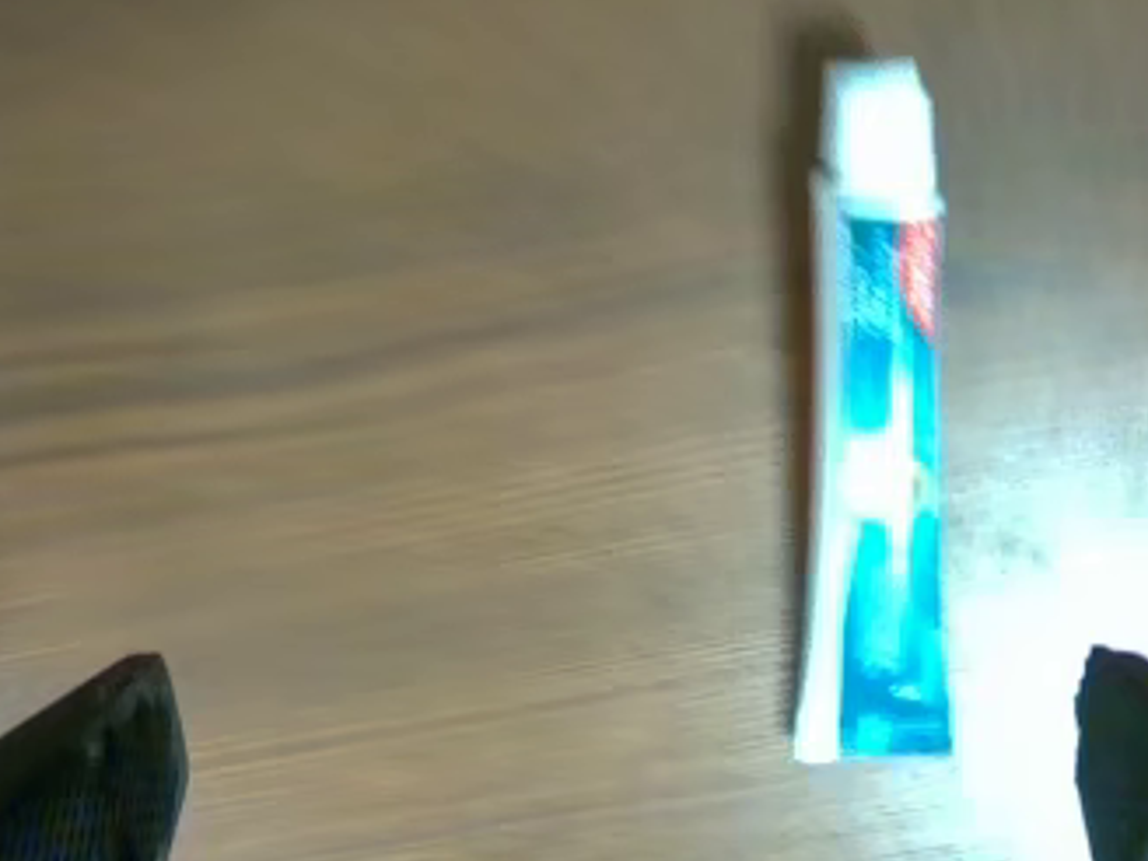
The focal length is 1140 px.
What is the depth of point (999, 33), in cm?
22.1
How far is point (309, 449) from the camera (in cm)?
23.4
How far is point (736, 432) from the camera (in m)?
0.236
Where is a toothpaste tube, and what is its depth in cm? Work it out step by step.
Pixel: (873, 677)
Edges: (873, 61), (873, 754)
Size in pixels = 754 − 61 = 693 px
Physical size ≈ 14.1 cm
Distance = focal length × physical size ÷ size in pixels = 1140 × 14.1 ÷ 693 = 23.2 cm
